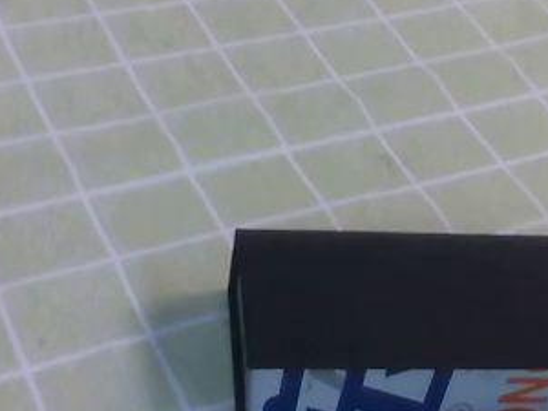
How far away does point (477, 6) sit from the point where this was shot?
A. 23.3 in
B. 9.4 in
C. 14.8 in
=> A
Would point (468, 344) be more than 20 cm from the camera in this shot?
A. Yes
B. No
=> A
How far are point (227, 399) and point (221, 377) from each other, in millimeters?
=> 10 mm
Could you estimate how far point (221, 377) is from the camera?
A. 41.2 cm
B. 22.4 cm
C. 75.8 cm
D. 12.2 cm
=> A
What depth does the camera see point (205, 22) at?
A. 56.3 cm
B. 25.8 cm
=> A
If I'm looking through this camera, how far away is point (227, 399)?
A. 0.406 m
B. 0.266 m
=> A
